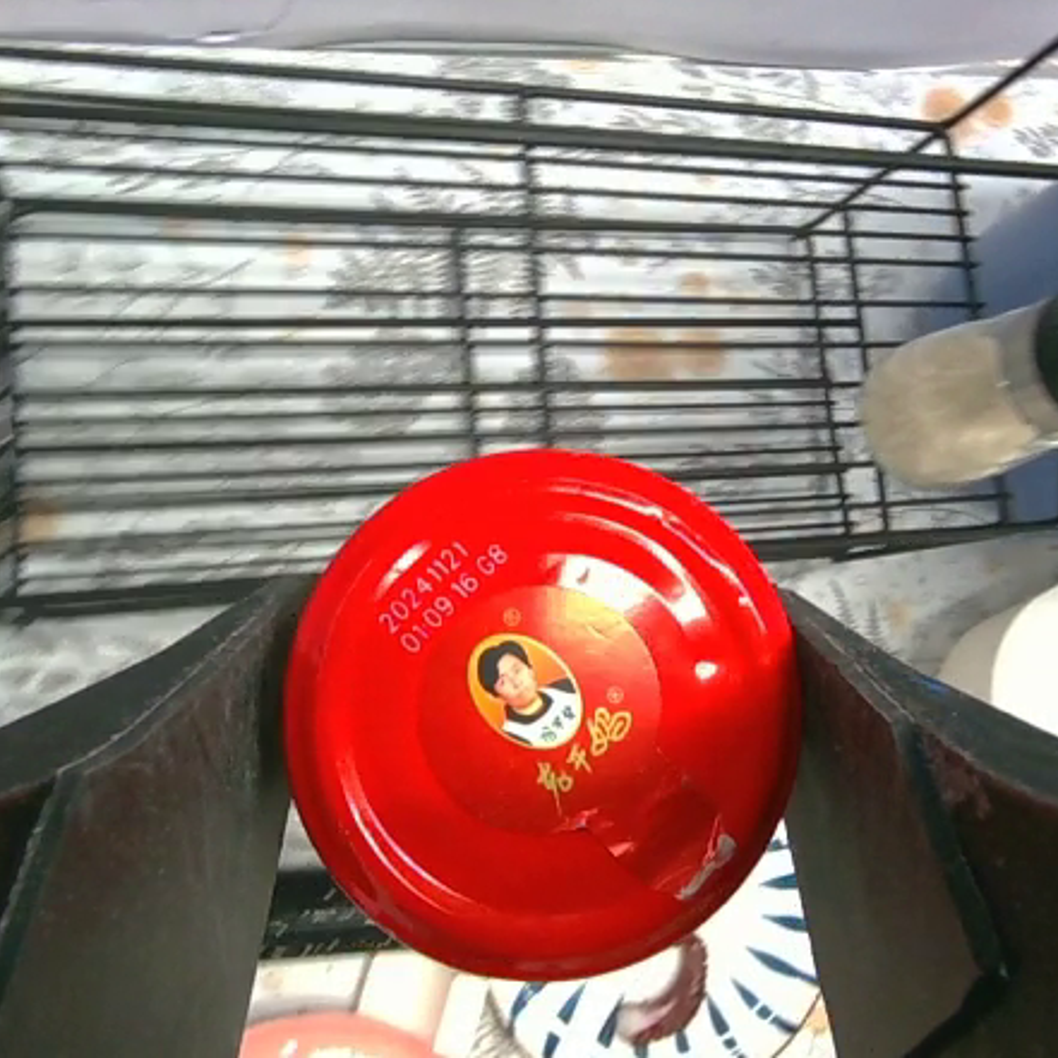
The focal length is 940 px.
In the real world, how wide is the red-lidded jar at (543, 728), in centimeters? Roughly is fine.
6

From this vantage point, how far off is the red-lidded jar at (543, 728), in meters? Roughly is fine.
0.11

